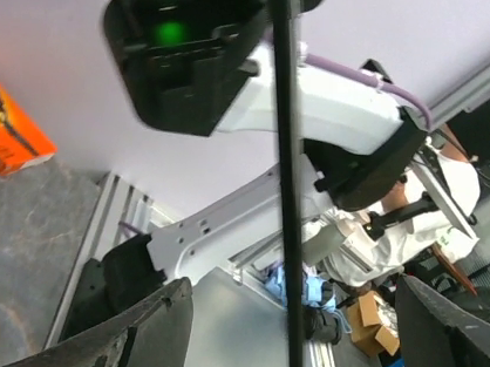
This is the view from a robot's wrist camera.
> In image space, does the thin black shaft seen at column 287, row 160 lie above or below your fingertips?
Above
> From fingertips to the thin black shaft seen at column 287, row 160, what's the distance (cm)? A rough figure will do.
Around 4 centimetres
